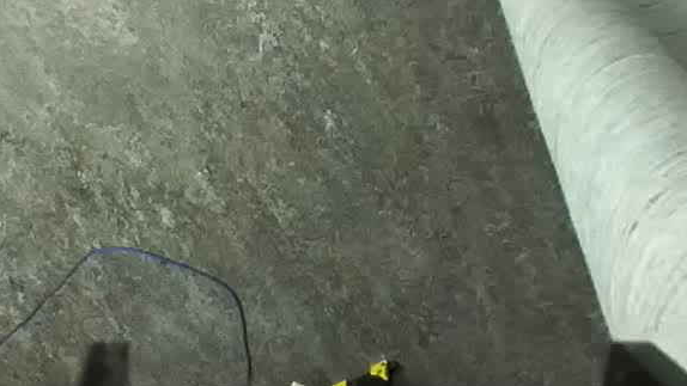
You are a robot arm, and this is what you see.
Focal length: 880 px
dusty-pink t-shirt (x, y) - not in frame
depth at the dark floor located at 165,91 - 144 centimeters
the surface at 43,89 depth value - 146 centimeters
